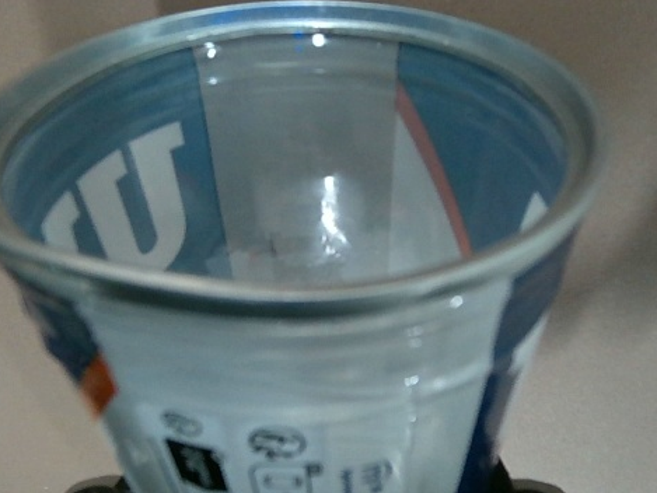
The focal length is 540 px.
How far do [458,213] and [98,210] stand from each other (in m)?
0.083

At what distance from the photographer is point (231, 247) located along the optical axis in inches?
5.82

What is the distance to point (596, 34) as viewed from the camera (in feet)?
0.321

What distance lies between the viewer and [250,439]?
6.9 centimetres

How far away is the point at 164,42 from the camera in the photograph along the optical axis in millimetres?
118

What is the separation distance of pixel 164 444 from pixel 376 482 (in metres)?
0.030

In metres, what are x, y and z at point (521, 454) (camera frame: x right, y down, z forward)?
(0.064, 0.069, 0.176)

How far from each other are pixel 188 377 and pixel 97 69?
7.8cm

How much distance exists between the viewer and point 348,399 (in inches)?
2.64

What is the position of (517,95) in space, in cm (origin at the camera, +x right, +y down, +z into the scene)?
(3.9, -3.1, 11.0)

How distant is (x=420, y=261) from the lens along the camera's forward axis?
144 mm

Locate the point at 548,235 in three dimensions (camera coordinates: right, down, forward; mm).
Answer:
(43, -2, 103)

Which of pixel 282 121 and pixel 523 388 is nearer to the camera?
pixel 282 121

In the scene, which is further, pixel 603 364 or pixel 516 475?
pixel 516 475

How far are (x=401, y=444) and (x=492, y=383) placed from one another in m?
0.017

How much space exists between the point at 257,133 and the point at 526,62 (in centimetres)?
6.4

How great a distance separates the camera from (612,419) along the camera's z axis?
15.6 centimetres

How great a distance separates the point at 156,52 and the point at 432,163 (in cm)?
6.7

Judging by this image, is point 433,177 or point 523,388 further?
point 523,388

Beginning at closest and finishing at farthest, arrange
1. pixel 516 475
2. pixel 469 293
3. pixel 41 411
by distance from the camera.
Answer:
pixel 469 293 → pixel 516 475 → pixel 41 411

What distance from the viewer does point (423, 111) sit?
0.127m

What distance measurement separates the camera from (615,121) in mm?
106

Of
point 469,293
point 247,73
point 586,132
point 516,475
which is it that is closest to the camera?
point 469,293
